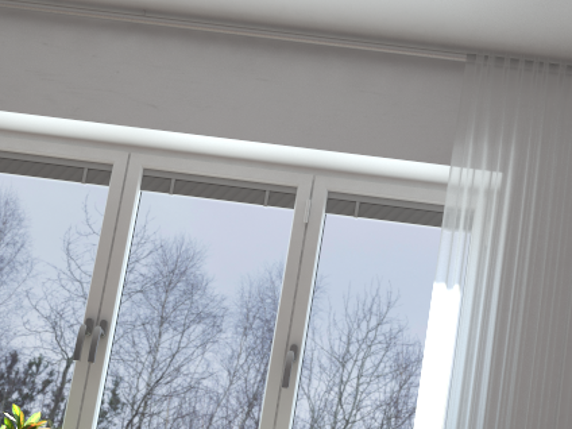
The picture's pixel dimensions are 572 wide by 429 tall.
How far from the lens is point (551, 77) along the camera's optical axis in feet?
15.1

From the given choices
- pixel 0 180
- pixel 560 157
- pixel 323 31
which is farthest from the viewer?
pixel 0 180

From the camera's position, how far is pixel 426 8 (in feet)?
14.6

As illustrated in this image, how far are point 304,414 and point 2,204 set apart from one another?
152 cm

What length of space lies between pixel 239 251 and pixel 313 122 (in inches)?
23.9

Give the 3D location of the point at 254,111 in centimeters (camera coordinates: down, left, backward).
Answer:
(-40, 12, -478)

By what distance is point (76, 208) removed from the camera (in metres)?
5.03

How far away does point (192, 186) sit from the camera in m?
4.98

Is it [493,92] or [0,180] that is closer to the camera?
[493,92]

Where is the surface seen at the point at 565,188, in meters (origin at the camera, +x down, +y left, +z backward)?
(-0.10, -1.05, -4.45)

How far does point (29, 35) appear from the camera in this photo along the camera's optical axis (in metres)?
4.99

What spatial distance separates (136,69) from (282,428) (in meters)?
1.52

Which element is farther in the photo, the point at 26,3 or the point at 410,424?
the point at 26,3

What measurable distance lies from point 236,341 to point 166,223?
0.58 meters

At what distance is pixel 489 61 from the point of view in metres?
4.62

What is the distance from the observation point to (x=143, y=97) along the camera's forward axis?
191 inches

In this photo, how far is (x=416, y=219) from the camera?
4824mm

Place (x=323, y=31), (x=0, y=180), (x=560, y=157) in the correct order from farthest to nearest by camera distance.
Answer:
(x=0, y=180) > (x=323, y=31) > (x=560, y=157)

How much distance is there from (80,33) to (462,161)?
161 centimetres

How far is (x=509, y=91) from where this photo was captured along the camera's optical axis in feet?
15.1

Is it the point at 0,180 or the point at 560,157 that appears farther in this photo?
the point at 0,180

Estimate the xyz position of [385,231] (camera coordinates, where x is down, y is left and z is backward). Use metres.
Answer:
(0.07, -0.40, -4.84)

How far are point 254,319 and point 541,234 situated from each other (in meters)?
1.20
